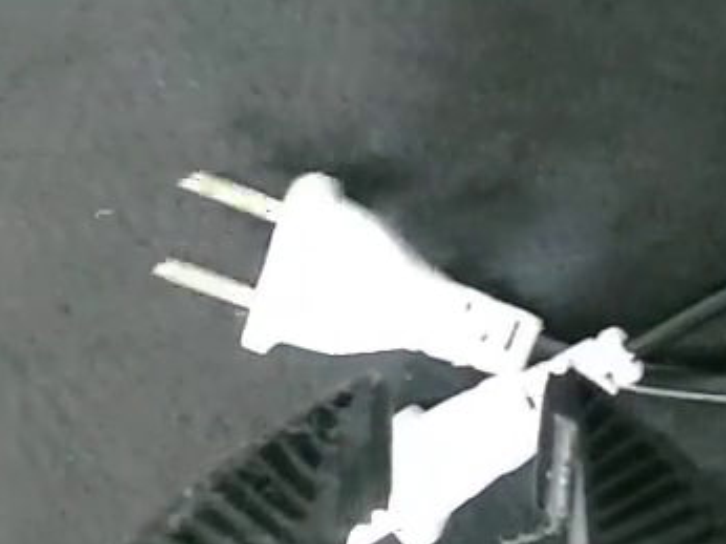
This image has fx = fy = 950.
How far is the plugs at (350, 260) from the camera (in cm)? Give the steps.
Physical size ≈ 2.3 cm
Endpoints: (343, 354), (356, 201)
Size in the image = √((356 − 343)² + (354 − 201)²) = 154 px
Depth = focal length × physical size ÷ size in the image = 950 × 2.3 ÷ 154 = 14.2 cm
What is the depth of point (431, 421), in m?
0.138
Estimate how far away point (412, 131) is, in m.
0.133
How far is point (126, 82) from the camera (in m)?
0.146
